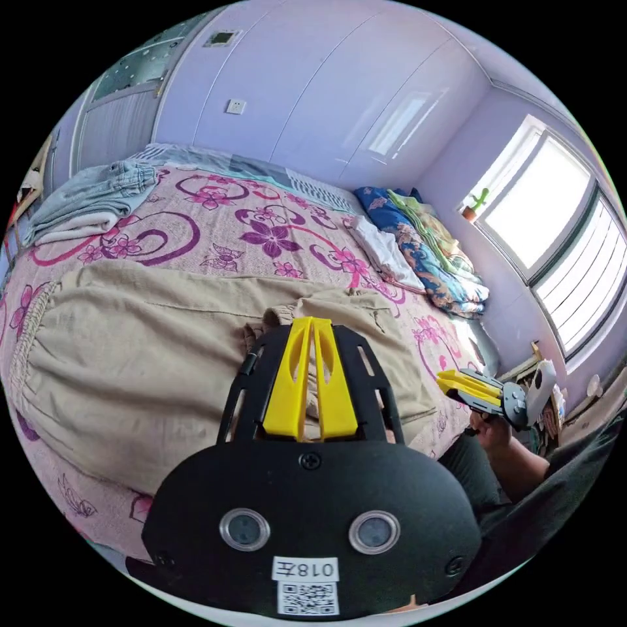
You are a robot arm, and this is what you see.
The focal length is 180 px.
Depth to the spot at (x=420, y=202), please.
1.925 m.
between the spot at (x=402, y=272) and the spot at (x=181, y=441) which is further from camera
The spot at (x=402, y=272).
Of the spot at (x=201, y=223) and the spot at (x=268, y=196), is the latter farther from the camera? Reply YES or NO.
YES.
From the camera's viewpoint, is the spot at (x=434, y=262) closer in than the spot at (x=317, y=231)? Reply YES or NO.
NO.
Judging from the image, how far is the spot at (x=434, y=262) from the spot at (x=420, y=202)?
1.420 m.
